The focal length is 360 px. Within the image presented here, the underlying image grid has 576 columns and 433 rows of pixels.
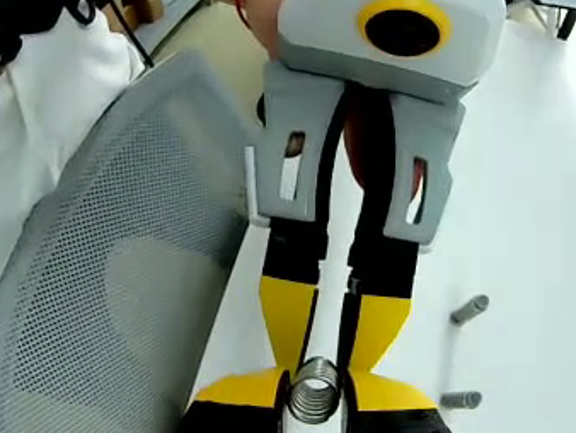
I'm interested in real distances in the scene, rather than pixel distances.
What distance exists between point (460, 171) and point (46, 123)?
1.299 ft

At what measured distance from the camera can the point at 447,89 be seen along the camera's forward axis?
121 mm

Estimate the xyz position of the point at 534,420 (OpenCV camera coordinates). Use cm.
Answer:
(22.6, 19.6, 24.2)

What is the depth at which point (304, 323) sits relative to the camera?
0.13 metres

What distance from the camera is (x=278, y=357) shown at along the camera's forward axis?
5.02 inches

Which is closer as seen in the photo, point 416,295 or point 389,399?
point 389,399

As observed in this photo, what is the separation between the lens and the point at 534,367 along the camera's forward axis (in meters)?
0.27

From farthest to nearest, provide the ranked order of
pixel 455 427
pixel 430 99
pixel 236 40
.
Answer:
pixel 236 40
pixel 455 427
pixel 430 99

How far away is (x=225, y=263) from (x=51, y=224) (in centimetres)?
18.4

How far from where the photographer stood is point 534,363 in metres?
0.27

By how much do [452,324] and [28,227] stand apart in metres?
0.36

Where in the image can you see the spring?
(311, 391)

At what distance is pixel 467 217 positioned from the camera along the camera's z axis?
34.8 cm

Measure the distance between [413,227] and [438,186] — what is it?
0.02m

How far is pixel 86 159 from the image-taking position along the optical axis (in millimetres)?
249

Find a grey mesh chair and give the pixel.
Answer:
[86, 328]

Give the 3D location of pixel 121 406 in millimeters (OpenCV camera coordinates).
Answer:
(-145, 165, 259)

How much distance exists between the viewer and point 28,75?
6.03 inches

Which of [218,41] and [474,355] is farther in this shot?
[218,41]
